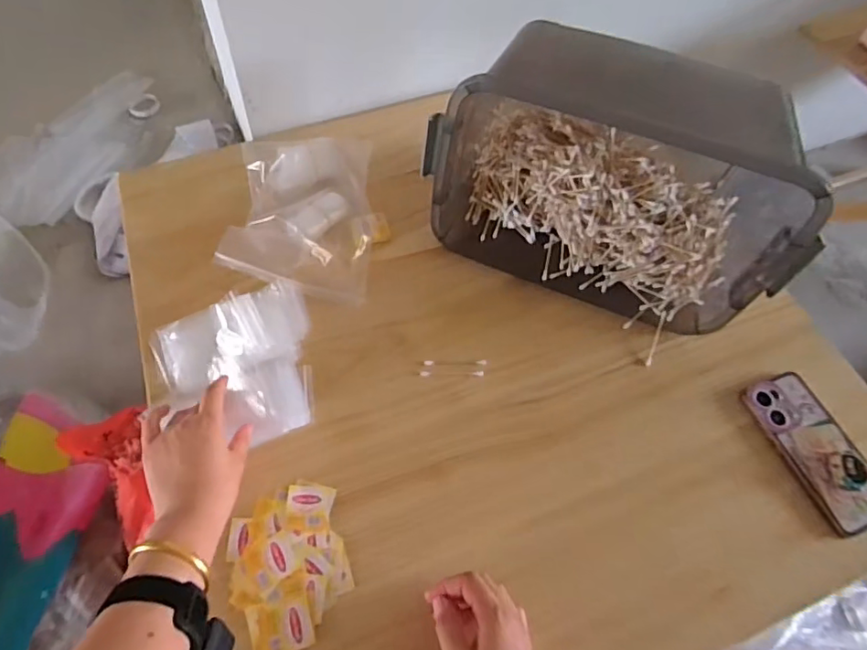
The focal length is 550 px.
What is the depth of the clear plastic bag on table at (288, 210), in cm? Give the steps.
Opposite edges: (317, 137), (317, 296)
Real size ≈ 20.9 cm
Size in pixels = 296 - 137 = 159 px
Distance from the camera = focal length · real size / size in pixels = 550 · 20.9 / 159 = 72.3 cm
